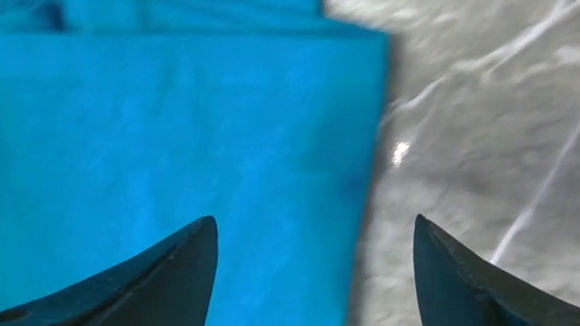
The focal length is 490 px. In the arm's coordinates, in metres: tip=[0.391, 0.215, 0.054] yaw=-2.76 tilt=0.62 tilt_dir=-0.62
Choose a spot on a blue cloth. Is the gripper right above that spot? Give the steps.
Blue cloth: pixel (140, 73)
Going straight down, the gripper lands at: (346, 193)
Gap right in the image ≈ -0.079 m
Gap up in the image ≈ 0.040 m
Image right, in the arm's axes = (cos(yaw), sin(yaw)) = (cos(-2.76), sin(-2.76)) = (-0.928, -0.372)
Image up, in the arm's axes = (-sin(yaw), cos(yaw)) = (0.372, -0.928)
Move = gap right × image right + gap up × image up = -0.079 × (-0.928, -0.372) + 0.040 × (0.372, -0.928) = (0.088, -0.008) m
Goal = tip + move = (0.391, 0.215) + (0.088, -0.008) = (0.479, 0.207) m
Distance to move = √(0.088² + (-0.008)²) = 0.088 m
Lined up (within 0.02 m)? 0.088 ≥ 0.02, so no
